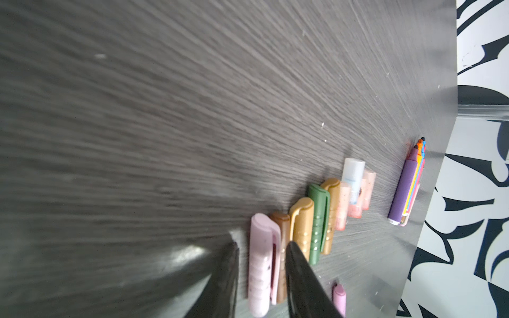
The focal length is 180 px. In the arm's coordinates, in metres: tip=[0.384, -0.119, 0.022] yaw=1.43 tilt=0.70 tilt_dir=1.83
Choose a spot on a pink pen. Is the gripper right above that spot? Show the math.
Pink pen: pixel (266, 231)
Spot straight below the gripper: (257, 252)
Gap right in the picture: about 0.005 m
Gap up in the picture: about 0.011 m
Picture right, in the arm's axes = (cos(yaw), sin(yaw)) = (cos(1.43), sin(1.43)) = (0.140, 0.990)
Picture up, in the arm's axes = (-sin(yaw), cos(yaw)) = (-0.990, 0.140)
Move = gap right * picture right + gap up * picture up = 0.005 * (0.140, 0.990) + 0.011 * (-0.990, 0.140) = (-0.010, 0.006) m
New position = tip + move = (0.384, -0.119) + (-0.010, 0.006) = (0.374, -0.113) m
Length of the move = sqrt((-0.010)^2 + 0.006^2) = 0.012 m
Lined up (within 0.02 m)? 0.012 < 0.02, so yes
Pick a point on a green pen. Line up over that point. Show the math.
Green pen: pixel (319, 194)
Spot straight below the gripper: (257, 252)
Gap right in the picture: about 0.052 m
Gap up in the picture: about 0.016 m
Picture right, in the arm's axes = (cos(yaw), sin(yaw)) = (cos(1.43), sin(1.43)) = (0.140, 0.990)
Picture up, in the arm's axes = (-sin(yaw), cos(yaw)) = (-0.990, 0.140)
Move = gap right * picture right + gap up * picture up = 0.052 * (0.140, 0.990) + 0.016 * (-0.990, 0.140) = (-0.009, 0.054) m
New position = tip + move = (0.384, -0.119) + (-0.009, 0.054) = (0.375, -0.065) m
Length of the move = sqrt((-0.009)^2 + 0.054^2) = 0.055 m
Lined up to begin with (within 0.02 m)? 0.055 >= 0.02, so no
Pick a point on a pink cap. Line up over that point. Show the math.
Pink cap: pixel (338, 292)
Spot straight below the gripper: (257, 252)
Gap right in the picture: about 0.114 m
Gap up in the picture: about -0.111 m
Picture right, in the arm's axes = (cos(yaw), sin(yaw)) = (cos(1.43), sin(1.43)) = (0.140, 0.990)
Picture up, in the arm's axes = (-sin(yaw), cos(yaw)) = (-0.990, 0.140)
Move = gap right * picture right + gap up * picture up = 0.114 * (0.140, 0.990) + (-0.111) * (-0.990, 0.140) = (0.126, 0.097) m
New position = tip + move = (0.384, -0.119) + (0.126, 0.097) = (0.510, -0.022) m
Length of the move = sqrt(0.126^2 + 0.097^2) = 0.159 m
Lined up to begin with (within 0.02 m)? 0.159 >= 0.02, so no
